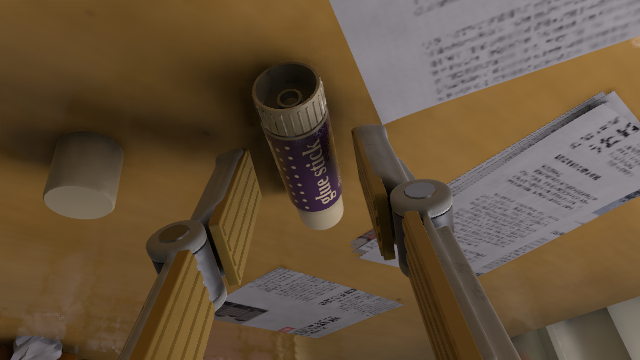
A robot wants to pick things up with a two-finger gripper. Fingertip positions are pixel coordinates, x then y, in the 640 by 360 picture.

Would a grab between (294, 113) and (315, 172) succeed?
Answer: No

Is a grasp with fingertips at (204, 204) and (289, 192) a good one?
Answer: No

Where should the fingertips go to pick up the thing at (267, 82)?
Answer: [[252, 157], [360, 137]]

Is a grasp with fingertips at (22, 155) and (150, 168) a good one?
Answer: Yes

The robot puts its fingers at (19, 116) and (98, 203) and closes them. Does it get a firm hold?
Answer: Yes

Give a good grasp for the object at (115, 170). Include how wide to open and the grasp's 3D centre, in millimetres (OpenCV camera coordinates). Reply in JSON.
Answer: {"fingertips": [[21, 148], [148, 173]], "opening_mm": 47, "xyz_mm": [-95, -7, 186]}

